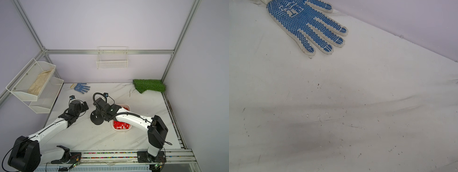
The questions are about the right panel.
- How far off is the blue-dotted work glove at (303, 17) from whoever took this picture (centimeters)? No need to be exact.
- 36 cm from the camera.
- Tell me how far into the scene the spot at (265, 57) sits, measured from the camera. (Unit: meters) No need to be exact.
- Roughly 0.28 m.
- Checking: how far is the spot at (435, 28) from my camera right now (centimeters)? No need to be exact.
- Its depth is about 45 cm.
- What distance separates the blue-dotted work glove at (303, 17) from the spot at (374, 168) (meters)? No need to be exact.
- Straight line: 0.32 m.
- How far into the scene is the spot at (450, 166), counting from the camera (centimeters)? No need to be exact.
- About 30 cm.
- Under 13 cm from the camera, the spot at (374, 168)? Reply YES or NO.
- NO
